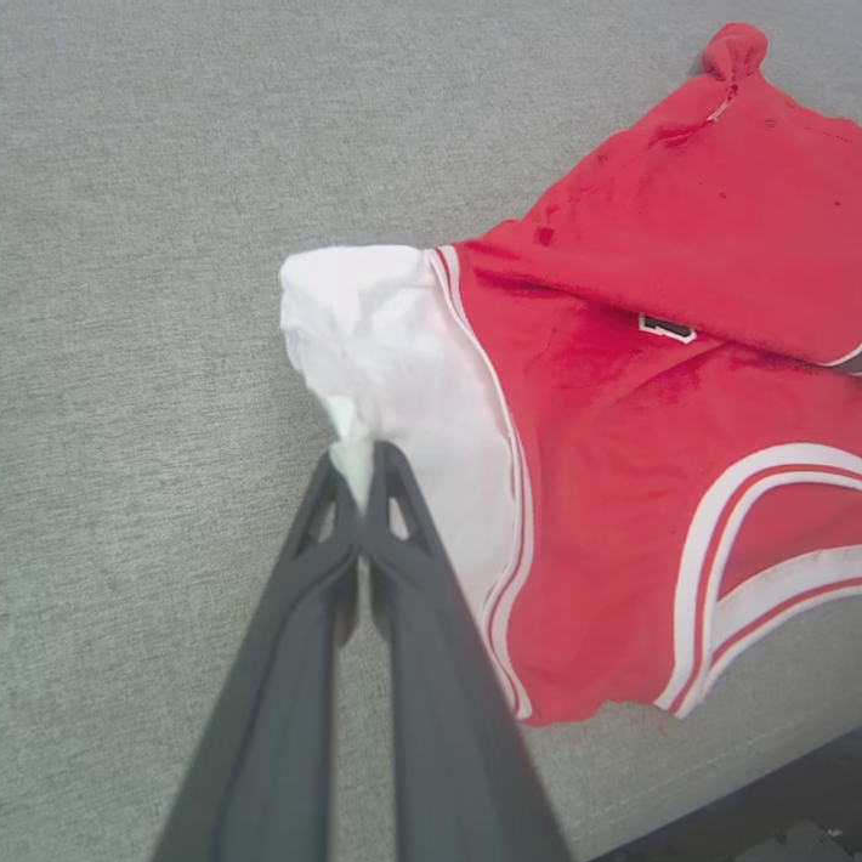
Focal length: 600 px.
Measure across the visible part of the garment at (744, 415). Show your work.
Physical size: about 22.6 cm
Edge pixels: (601, 146), (840, 596)
Size in pixels = sqrt((840 - 601)^2 + (596 - 146)^2) = 510 px
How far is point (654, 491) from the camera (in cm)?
22.6
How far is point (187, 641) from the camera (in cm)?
18.5
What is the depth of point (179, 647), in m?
0.184
